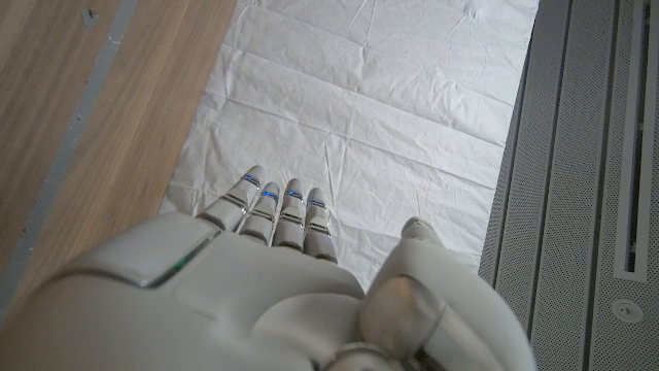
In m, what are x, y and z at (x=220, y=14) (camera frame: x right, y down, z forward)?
(-0.212, -0.331, 0.464)

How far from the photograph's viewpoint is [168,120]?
0.39m

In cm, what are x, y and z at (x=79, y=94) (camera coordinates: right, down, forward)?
(-23.9, -8.7, 22.2)

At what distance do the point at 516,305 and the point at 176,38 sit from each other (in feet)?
5.42

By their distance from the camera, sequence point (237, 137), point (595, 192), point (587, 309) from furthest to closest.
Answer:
point (595, 192) → point (587, 309) → point (237, 137)

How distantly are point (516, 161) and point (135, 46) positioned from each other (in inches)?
70.56

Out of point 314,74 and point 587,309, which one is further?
point 587,309

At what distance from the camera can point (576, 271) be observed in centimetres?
100.1

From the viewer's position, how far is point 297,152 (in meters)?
0.55

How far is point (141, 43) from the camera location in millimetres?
280

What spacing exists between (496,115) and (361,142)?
0.45 m

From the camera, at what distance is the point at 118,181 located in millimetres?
317

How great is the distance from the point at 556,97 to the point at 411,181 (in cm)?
133.9

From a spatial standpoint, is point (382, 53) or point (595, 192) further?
point (595, 192)

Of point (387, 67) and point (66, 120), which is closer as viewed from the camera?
point (66, 120)

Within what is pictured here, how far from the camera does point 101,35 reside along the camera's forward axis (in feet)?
0.74

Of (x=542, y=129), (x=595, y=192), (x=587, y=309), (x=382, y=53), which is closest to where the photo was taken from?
(x=382, y=53)

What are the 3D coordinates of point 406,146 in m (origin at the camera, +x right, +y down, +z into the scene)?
(0.219, -0.110, 0.617)

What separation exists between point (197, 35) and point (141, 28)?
14.8cm

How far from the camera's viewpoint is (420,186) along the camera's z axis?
0.62 m

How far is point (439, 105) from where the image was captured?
64.6 cm

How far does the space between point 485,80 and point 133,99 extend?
0.85m

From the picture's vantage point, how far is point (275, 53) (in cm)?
54.6
